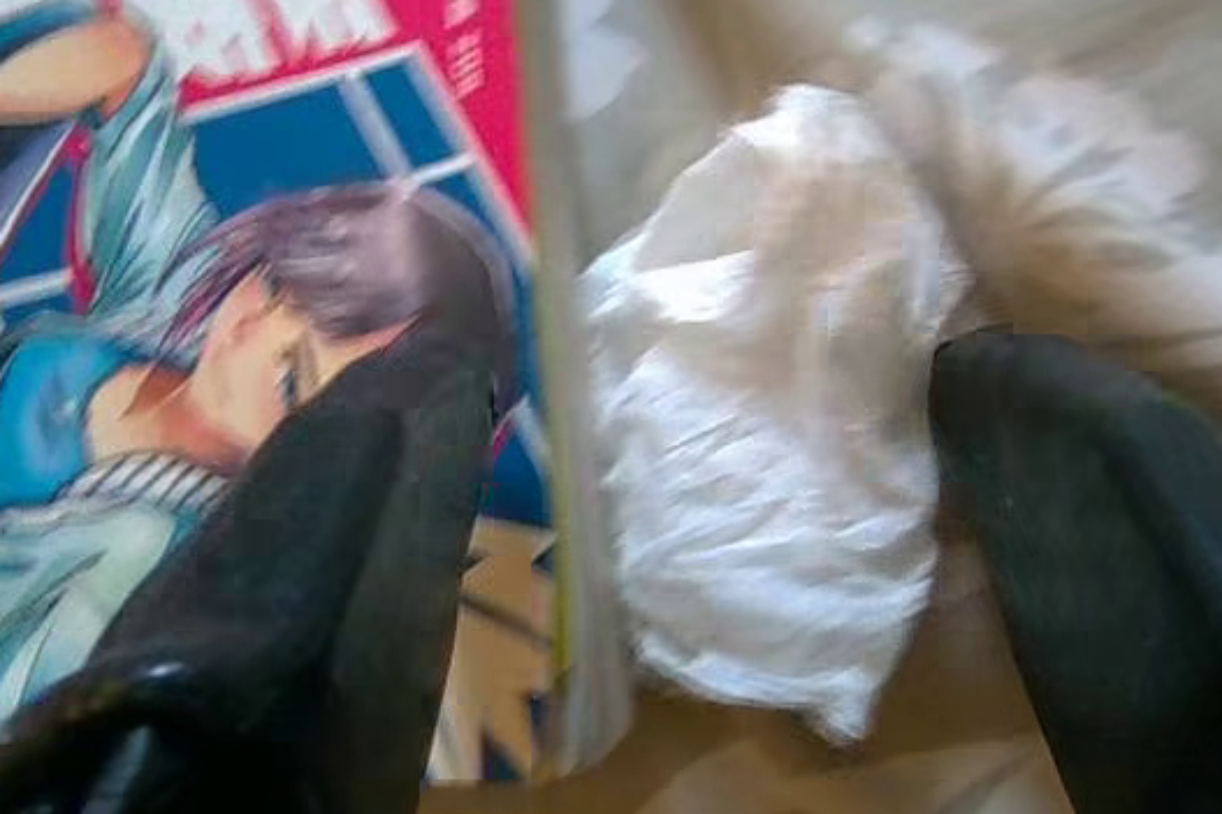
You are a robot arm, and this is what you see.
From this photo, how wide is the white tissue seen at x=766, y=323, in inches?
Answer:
1.5 inches
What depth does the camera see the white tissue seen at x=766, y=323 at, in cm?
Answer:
10.1 centimetres
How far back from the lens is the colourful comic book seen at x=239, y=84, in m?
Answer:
0.125 metres
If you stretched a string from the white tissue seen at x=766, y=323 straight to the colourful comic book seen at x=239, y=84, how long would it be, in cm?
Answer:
8.2 centimetres
